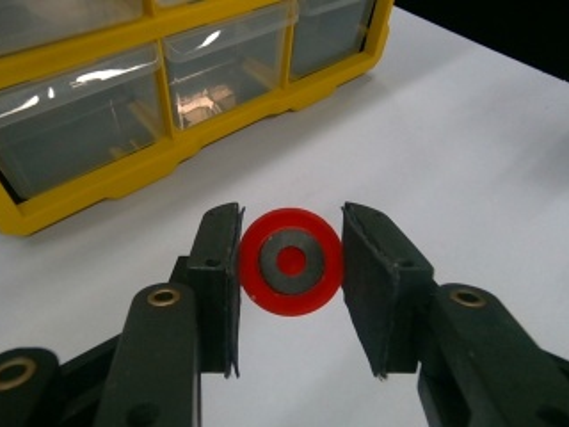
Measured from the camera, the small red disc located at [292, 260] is 4 inches away.
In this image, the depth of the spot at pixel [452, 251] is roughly 12 inches.
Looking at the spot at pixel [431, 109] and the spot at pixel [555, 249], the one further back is the spot at pixel [431, 109].
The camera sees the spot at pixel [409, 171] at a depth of 14 inches.
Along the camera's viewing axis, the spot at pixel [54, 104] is 8 inches out.
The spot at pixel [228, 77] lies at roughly 12 inches from the camera.
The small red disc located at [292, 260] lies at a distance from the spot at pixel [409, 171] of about 11 inches.
